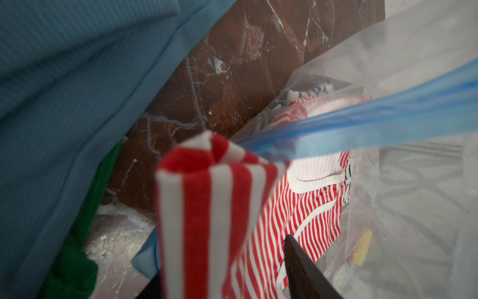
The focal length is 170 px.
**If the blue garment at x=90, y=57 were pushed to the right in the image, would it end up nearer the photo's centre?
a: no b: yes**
b

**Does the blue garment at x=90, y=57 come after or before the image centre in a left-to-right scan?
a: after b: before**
b

